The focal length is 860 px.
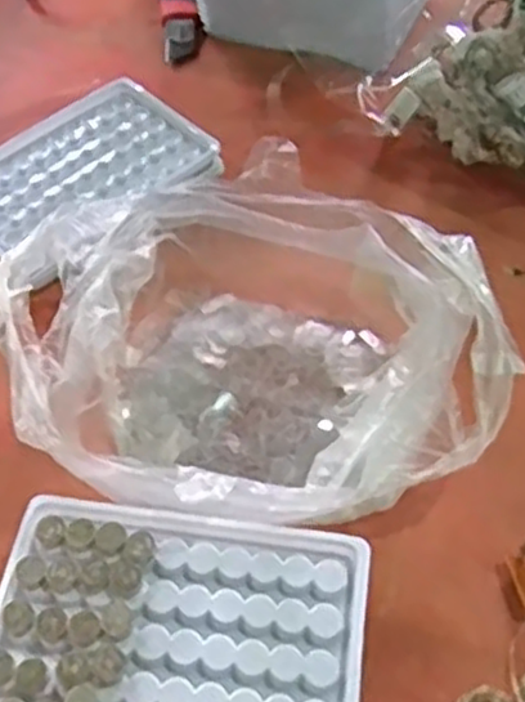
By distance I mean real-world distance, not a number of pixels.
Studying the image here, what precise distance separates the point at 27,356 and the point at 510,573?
20.9cm

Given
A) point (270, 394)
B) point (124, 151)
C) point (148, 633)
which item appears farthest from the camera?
point (124, 151)

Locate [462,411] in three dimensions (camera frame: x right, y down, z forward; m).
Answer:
(0.078, 0.023, 0.343)

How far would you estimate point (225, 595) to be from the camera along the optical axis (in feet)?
1.03

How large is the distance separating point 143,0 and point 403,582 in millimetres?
432

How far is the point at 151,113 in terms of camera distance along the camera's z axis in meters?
0.49

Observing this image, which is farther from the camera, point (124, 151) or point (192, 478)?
point (124, 151)

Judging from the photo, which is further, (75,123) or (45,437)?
(75,123)

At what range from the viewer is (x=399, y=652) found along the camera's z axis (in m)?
0.33

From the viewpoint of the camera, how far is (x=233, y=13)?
1.754 ft

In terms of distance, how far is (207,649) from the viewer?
30.3cm

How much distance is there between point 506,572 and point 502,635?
0.080ft

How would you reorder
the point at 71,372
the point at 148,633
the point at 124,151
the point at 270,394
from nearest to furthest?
1. the point at 148,633
2. the point at 71,372
3. the point at 270,394
4. the point at 124,151

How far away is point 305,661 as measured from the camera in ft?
0.99

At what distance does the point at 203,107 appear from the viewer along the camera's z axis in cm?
51.6

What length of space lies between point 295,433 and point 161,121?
0.21 metres

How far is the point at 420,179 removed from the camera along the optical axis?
47.8 cm

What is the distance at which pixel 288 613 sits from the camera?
1.017 feet

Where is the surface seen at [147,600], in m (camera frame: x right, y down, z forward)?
(-0.041, 0.089, 0.313)

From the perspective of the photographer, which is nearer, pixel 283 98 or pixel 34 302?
pixel 34 302

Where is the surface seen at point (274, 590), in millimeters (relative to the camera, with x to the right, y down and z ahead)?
(4, 85, 315)

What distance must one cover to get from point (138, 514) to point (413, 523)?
0.374 feet

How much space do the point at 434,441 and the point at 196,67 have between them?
0.32m
